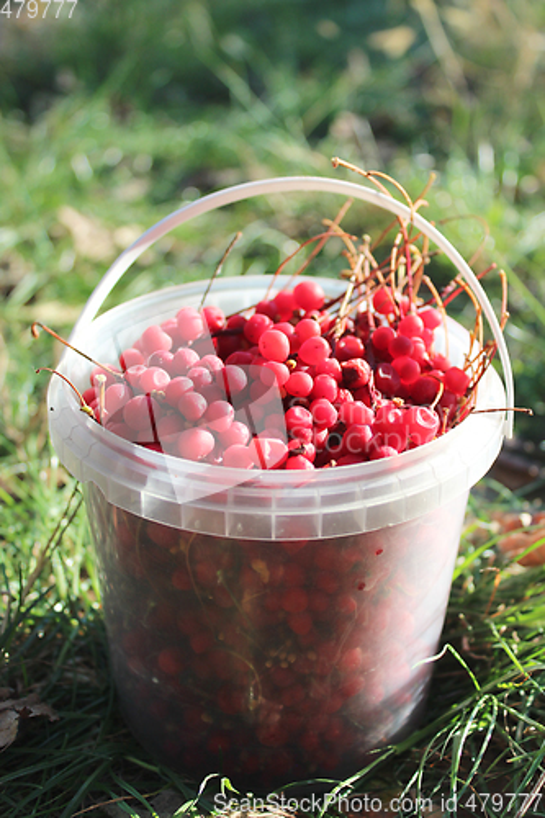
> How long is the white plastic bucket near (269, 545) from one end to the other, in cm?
21 cm.
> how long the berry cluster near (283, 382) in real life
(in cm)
14 cm.
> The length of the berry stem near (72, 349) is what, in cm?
4 cm.
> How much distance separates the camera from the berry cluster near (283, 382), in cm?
39 cm.
